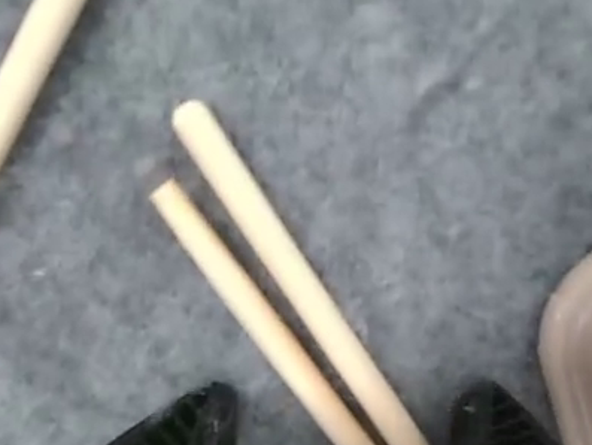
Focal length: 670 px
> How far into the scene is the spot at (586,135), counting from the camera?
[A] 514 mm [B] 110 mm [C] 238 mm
B
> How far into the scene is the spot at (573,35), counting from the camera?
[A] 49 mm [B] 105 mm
B
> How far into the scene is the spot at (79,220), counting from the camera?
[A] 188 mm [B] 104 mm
B
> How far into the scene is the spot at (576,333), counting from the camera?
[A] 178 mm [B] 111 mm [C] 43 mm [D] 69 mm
B
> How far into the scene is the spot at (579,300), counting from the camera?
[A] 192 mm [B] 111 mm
B
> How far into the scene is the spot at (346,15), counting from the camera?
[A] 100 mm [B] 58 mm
A
